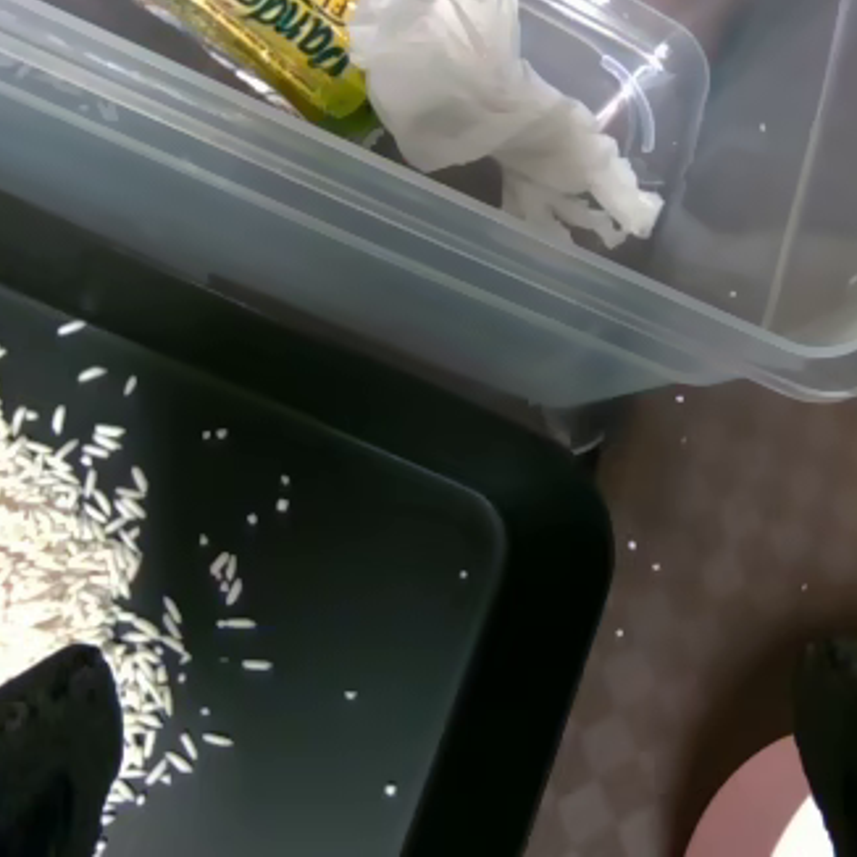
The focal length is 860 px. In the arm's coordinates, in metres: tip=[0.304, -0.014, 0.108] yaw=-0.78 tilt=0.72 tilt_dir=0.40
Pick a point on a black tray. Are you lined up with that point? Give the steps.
Black tray: at (366, 566)
Spot straight below the gripper: (296, 619)
Offset right in the image ≈ 0.017 m
Offset up in the image ≈ 0.013 m
Image right, in the arm's axes = (cos(yaw), sin(yaw)) = (cos(-0.78), sin(-0.78)) = (0.711, -0.703)
Image up, in the arm's axes = (-sin(yaw), cos(yaw)) = (0.703, 0.711)
Move = offset right × image right + offset up × image up = 0.017 × (0.711, -0.703) + 0.013 × (0.703, 0.711) = (0.021, -0.003) m
Target = tip + move = (0.304, -0.014) + (0.021, -0.003) = (0.325, -0.017) m
Distance to move = √(0.021² + (-0.003)²) = 0.021 m
Lined up (within 0.02 m)? 0.021 ≥ 0.02, so no
